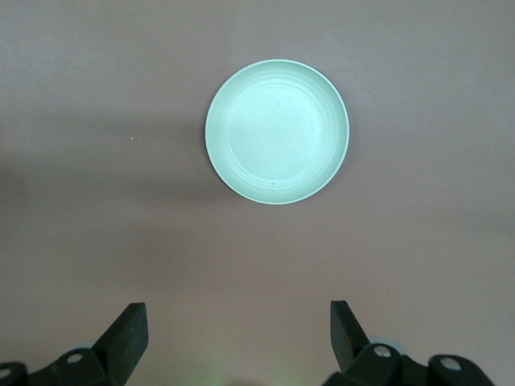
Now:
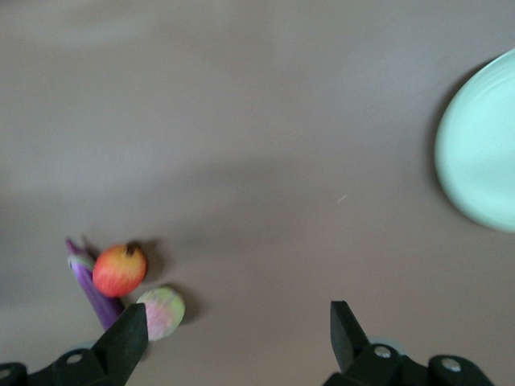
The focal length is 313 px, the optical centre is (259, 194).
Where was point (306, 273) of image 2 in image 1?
[94, 193]
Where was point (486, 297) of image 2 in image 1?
[229, 247]
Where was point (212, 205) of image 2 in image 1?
[17, 108]
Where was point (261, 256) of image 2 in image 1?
[57, 169]
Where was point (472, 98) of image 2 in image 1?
[247, 87]
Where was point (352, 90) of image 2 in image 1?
[159, 47]
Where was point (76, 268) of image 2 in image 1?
out of view
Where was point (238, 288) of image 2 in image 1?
[31, 192]
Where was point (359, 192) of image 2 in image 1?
[149, 136]
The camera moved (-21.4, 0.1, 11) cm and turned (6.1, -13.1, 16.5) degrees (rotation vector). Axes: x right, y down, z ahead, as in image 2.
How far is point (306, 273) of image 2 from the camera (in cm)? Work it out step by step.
In image 1: (94, 193)
Lens distortion: small
Without the rotation = (94, 193) rotated by (-6.1, 13.1, -16.5) degrees = (185, 259)
Shift in x = 185 - 306 = -121 px
Pixels from centre = 185 - 259 = -74 px
Depth = (focal length · move right - pixels from centre · move ahead) / shift = (313 · (-21.4) - (-74) · 11) / (-121) = (-6698.2 - (-814)) / (-121) = -5884.2 / (-121) = 48.6 cm
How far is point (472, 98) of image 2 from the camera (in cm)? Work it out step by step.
In image 1: (247, 87)
Lens distortion: small
Without the rotation = (247, 87) rotated by (-6.1, 13.1, -16.5) degrees = (293, 120)
Shift in x = 293 - 472 = -179 px
Pixels from centre = 293 - 259 = 34 px
Depth = (focal length · move right - pixels from centre · move ahead) / shift = (313 · (-21.4) - 34 · 11) / (-179) = (-6698.2 - 374) / (-179) = -7072.2 / (-179) = 39.5 cm
